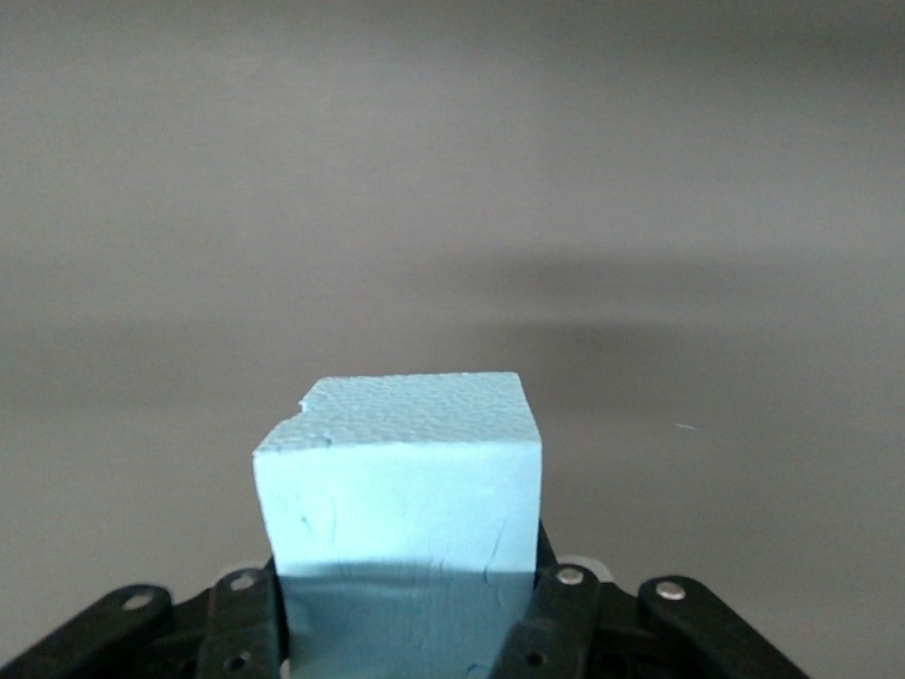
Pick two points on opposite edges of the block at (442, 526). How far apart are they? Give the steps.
Actual size ~ 5.6 cm
Edges: (268, 531), (538, 524)
Size in the image = sqrt((538 - 268)**2 + (531 - 524)**2) = 270 px
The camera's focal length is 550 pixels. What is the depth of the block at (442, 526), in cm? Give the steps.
Distance from the camera = focal length * actual size / size in the image = 550 * 5.6 / 270 = 11.4 cm
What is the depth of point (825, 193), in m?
0.38
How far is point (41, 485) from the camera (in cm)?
46.5
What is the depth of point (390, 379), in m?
0.16
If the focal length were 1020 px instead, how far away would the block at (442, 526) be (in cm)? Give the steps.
Distance from the camera = focal length * actual size / size in the image = 1020 * 5.6 / 270 = 21.2 cm
